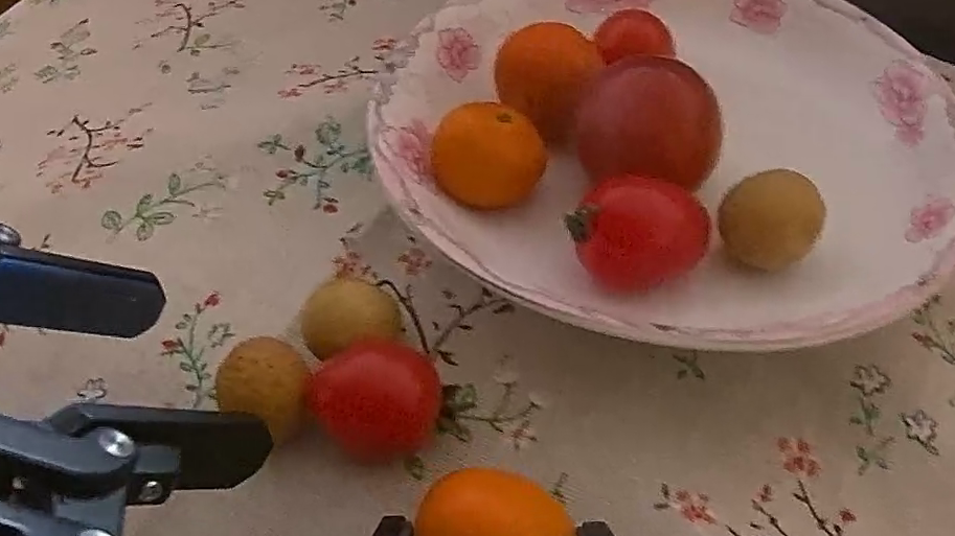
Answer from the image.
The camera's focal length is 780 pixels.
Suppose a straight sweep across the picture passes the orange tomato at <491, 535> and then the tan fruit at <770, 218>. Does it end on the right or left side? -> Right
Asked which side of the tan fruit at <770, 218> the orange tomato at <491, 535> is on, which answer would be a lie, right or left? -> Right
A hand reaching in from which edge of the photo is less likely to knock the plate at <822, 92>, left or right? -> Left
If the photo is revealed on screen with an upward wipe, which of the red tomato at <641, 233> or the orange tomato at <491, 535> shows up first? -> The orange tomato
